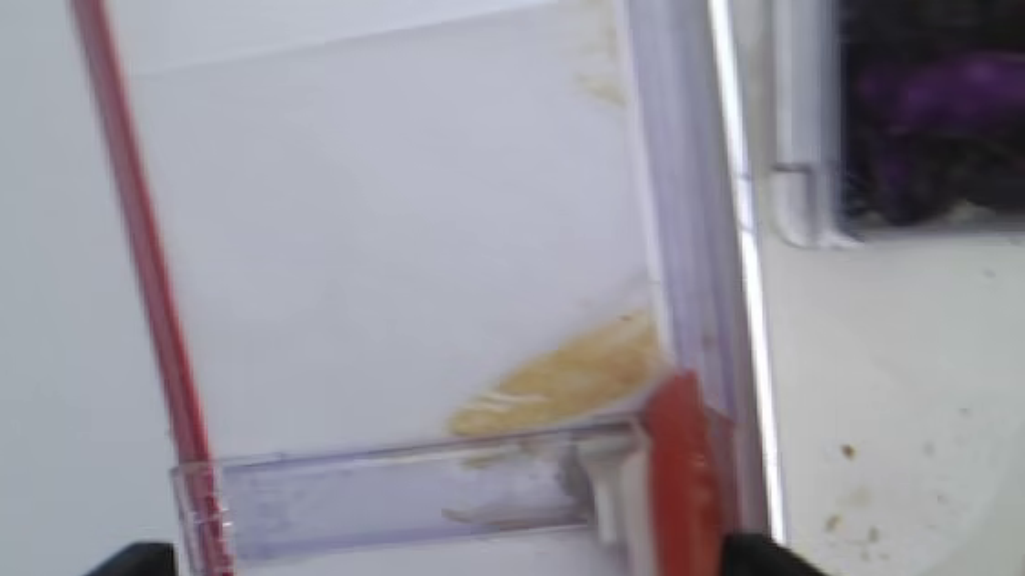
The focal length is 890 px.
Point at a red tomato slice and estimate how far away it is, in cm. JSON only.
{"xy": [683, 473], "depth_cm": 23.3}
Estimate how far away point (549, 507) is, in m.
0.298
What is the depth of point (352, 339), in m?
0.292
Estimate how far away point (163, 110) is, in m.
0.282
